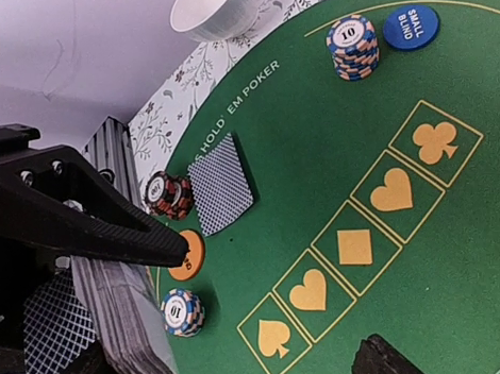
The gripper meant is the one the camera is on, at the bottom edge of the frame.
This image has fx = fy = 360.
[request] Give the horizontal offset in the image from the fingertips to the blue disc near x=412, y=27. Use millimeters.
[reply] 143 millimeters right.
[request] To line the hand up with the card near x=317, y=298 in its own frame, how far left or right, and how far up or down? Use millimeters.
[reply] 58 millimeters right, 93 millimeters down.
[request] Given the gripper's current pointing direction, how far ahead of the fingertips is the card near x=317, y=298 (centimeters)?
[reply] 11.6 centimeters.
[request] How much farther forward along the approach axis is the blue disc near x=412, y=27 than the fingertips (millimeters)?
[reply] 212 millimeters.
